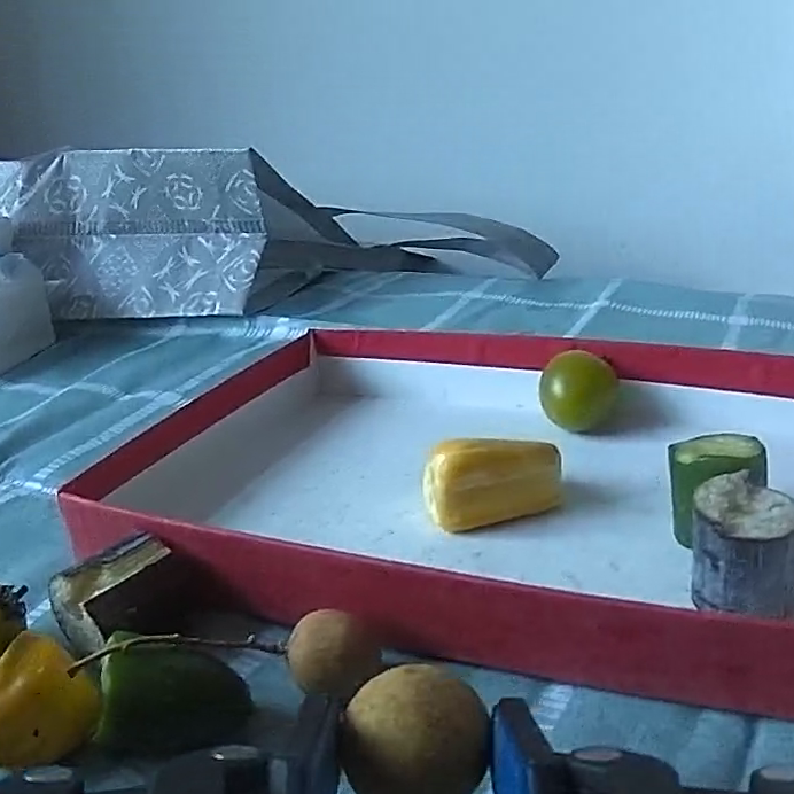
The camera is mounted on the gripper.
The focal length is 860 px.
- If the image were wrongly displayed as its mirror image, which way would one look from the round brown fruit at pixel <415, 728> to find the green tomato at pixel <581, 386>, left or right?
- Left.
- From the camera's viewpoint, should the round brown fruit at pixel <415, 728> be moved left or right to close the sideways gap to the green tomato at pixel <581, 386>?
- Right.
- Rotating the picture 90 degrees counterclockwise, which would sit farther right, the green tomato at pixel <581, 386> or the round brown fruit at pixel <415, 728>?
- The round brown fruit.
